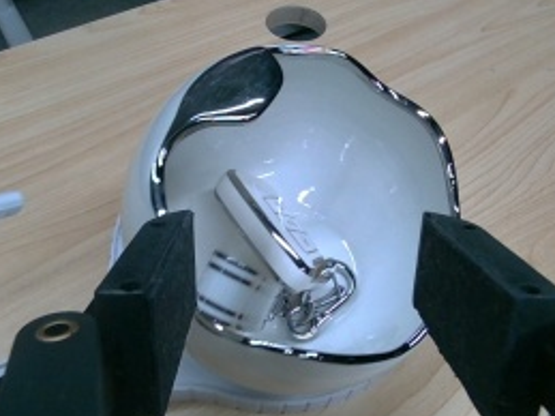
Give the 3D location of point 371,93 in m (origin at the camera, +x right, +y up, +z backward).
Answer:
(0.040, 0.049, -0.203)

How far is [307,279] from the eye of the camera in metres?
0.19

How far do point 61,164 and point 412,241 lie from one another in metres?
0.21

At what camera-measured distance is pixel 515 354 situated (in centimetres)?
7.3

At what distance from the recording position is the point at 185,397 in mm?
204

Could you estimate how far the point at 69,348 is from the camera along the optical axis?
0.06 meters

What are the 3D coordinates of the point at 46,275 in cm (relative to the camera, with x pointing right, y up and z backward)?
(-12.1, -3.5, -23.7)

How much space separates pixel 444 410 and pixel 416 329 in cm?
7.8

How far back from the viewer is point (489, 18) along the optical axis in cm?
40.9

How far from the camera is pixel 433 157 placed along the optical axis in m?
0.20

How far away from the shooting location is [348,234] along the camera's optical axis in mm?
231

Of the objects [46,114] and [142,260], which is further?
[46,114]

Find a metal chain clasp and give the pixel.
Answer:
[318, 294]

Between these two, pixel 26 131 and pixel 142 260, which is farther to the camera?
pixel 26 131

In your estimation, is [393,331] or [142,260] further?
[393,331]

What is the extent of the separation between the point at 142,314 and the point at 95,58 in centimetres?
31.9

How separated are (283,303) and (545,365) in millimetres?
131

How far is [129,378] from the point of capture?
72 mm
